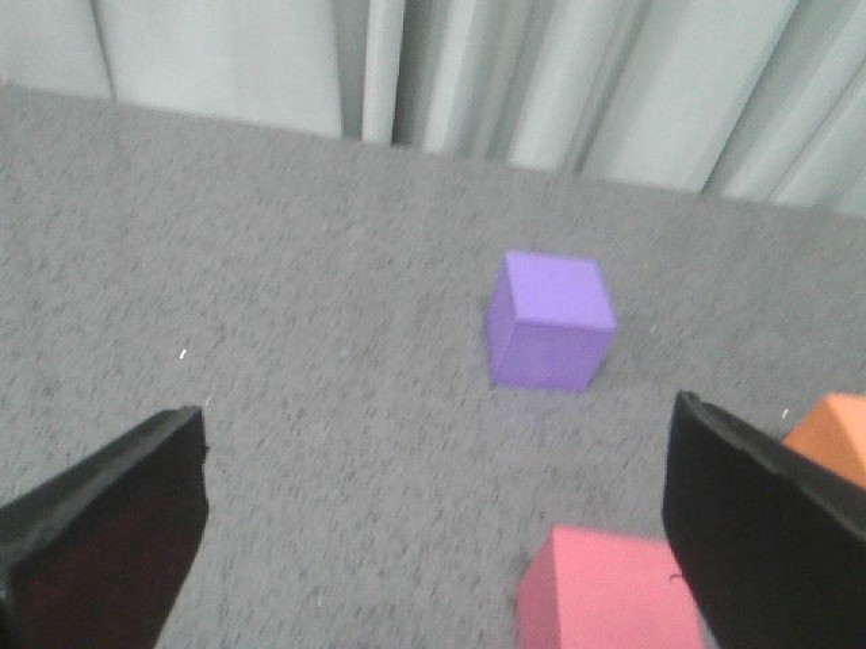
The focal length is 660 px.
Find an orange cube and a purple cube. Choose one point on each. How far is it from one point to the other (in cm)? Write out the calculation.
Orange cube: pixel (831, 433), depth ~ 37.0 cm
Purple cube: pixel (551, 323), depth ~ 38.2 cm
Gap in the image plane ~ 16.4 cm
Depth gap = 38.2 - 37.0 = 1.2 cm
Distance = sqrt(gap in the image plane**2 + depth gap**2) = sqrt(16.4**2 + 1.2**2) = 16.4 cm
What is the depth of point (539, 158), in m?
0.626
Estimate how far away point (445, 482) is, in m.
0.361
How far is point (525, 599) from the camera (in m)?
0.308
